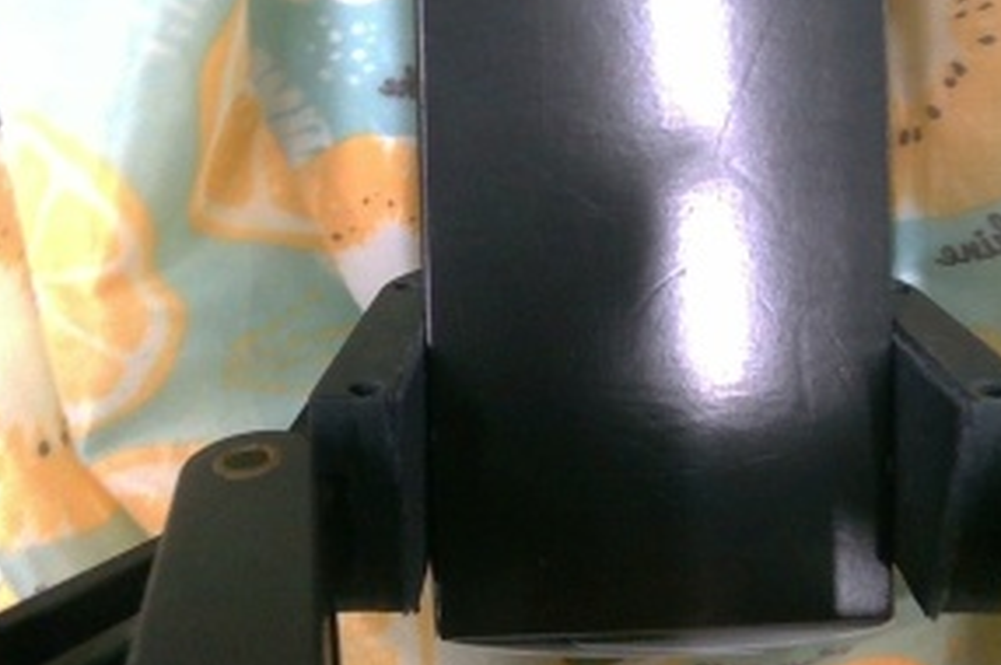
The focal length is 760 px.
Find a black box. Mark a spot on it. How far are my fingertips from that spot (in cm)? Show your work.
Where the fingertips would meet: pixel (639, 331), depth ~ 11.2 cm
Black box: pixel (652, 229), depth ~ 8.5 cm
Forward = object depth - fingertip depth = 8.5 - 11.2 = -2.7 cm
Right of the fingertips ~ -0.1 cm
Down from the fingertips ~ -1.3 cm
Total distance = sqrt(forward**2 + right**2 + down**2) = sqrt((-2.7)**2 + (-0.1)**2 + (-1.3)**2) = 3.0 cm
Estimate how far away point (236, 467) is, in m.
0.069
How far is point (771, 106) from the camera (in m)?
0.086
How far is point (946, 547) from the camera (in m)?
0.075
